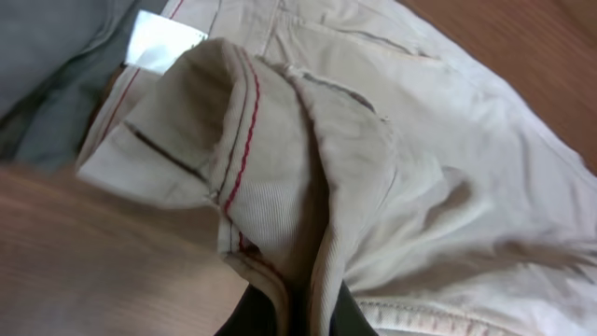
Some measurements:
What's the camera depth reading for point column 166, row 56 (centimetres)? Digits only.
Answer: 19.9
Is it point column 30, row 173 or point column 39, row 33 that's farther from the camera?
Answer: point column 30, row 173
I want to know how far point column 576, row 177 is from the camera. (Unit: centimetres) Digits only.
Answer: 35.4
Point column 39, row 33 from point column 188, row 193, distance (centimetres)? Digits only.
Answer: 11.7
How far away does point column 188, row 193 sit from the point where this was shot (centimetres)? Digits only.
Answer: 21.2
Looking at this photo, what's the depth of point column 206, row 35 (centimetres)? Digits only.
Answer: 20.9
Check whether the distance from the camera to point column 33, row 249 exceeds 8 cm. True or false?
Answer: true
